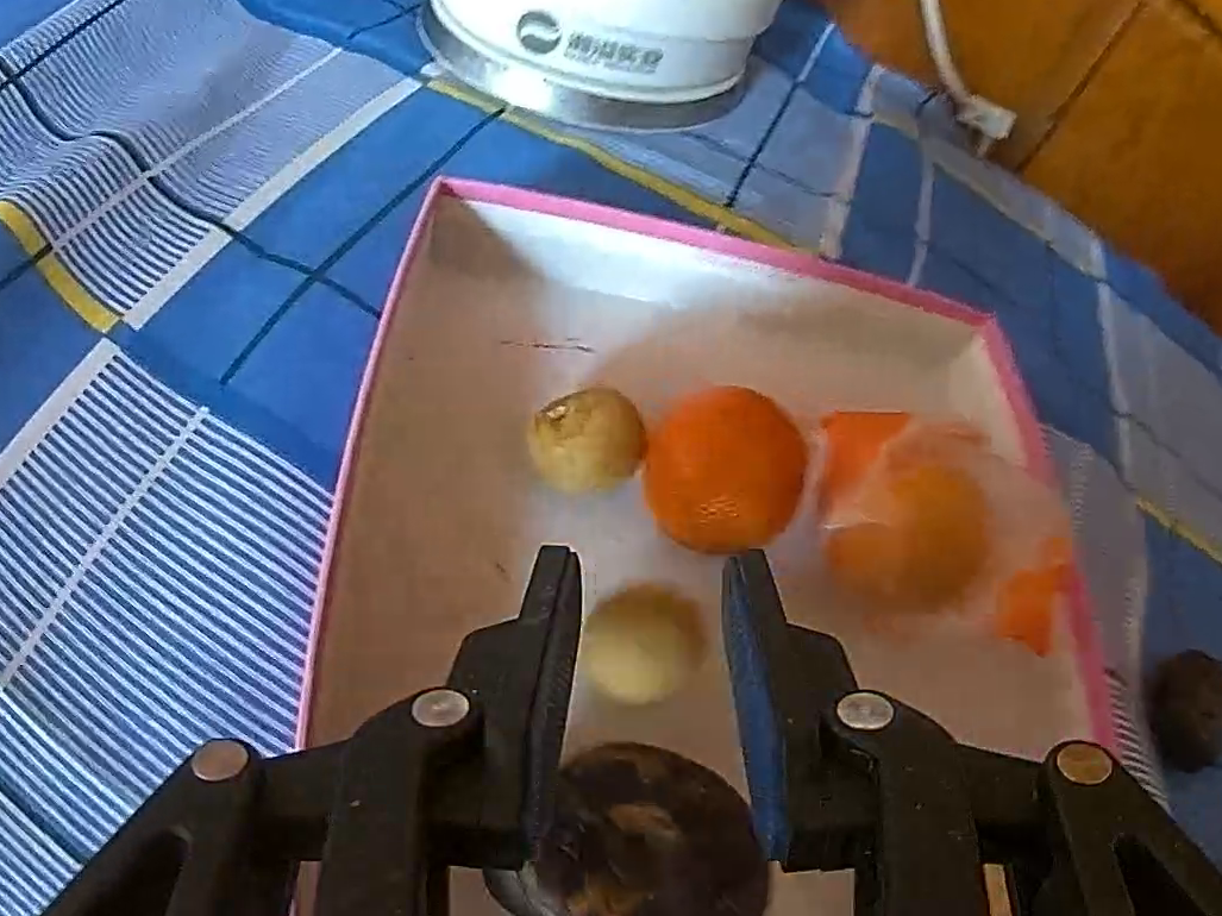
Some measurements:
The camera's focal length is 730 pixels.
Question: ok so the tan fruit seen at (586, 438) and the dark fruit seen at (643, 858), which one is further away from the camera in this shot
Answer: The tan fruit.

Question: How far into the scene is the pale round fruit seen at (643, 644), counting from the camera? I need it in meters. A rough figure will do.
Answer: 0.15 metres.

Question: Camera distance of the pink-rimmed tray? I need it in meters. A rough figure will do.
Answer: 0.14 metres.

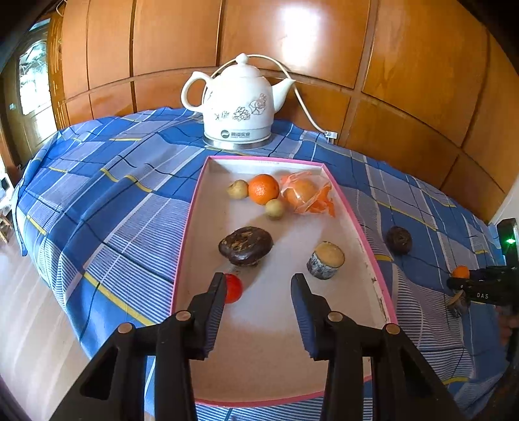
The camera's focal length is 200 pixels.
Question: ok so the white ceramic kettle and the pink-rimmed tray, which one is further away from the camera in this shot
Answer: The white ceramic kettle.

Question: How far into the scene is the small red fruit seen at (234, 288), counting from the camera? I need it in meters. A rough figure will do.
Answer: 0.16 metres.

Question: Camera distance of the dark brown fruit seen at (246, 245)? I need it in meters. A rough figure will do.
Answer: 0.17 metres.

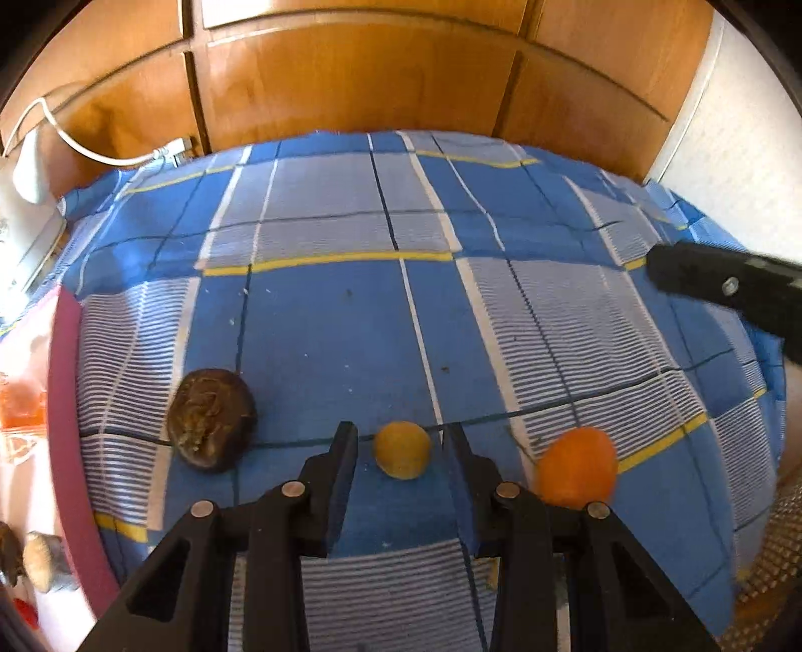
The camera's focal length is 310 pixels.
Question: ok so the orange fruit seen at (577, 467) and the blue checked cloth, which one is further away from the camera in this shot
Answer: The blue checked cloth.

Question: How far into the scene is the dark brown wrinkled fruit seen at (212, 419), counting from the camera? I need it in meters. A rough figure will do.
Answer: 0.10 metres.

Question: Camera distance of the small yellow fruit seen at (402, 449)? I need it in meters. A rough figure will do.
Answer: 0.11 metres.

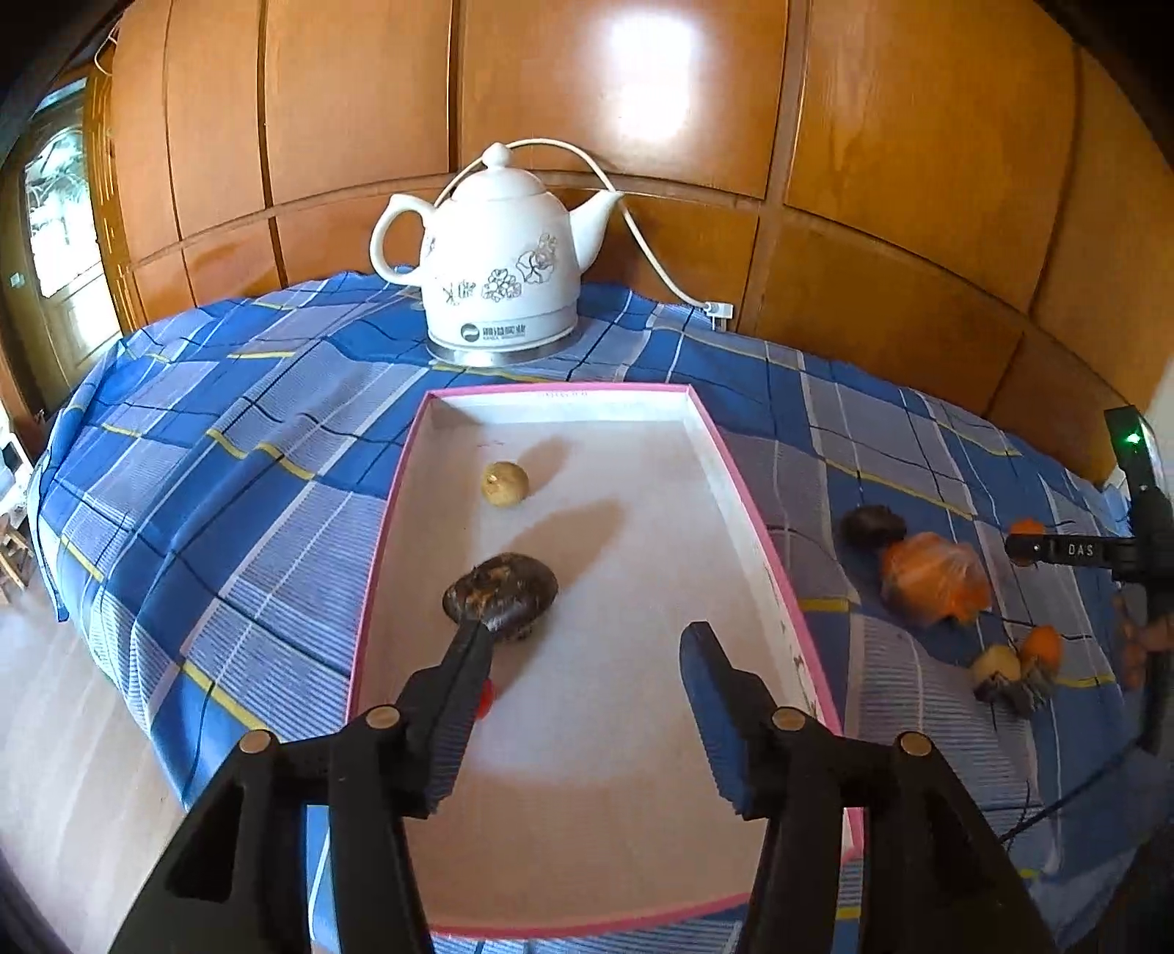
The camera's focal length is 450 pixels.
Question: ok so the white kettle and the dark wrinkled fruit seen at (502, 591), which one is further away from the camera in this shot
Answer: The white kettle.

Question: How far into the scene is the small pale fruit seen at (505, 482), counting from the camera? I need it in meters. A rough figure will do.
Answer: 0.25 metres.

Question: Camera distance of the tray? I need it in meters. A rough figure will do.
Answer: 0.25 metres.

